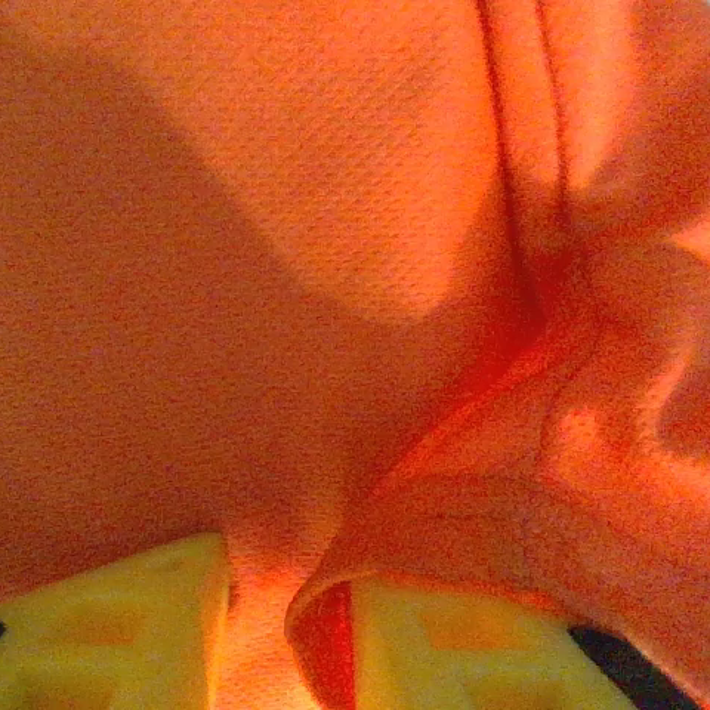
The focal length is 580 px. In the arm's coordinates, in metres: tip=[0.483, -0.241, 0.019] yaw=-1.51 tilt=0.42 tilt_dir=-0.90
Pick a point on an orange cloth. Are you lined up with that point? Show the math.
Orange cloth: pixel (161, 266)
Going straight down, the gripper lands at: (282, 565)
Offset right in the image ~ -0.017 m
Offset up in the image ~ 0.048 m
Image right, in the arm's axes = (cos(yaw), sin(yaw)) = (cos(-1.51), sin(-1.51)) = (0.061, -0.998)
Image up, in the arm's axes = (-sin(yaw), cos(yaw)) = (0.998, 0.061)
Move = offset right * image right + offset up * image up = -0.017 * (0.061, -0.998) + 0.048 * (0.998, 0.061) = (0.047, 0.020) m
New position = tip + move = (0.483, -0.241) + (0.047, 0.020) = (0.530, -0.221) m
Length of the move = sqrt(0.047**2 + 0.020**2) = 0.051 m
Lined up (within 0.02 m)? 0.051 >= 0.02, so no
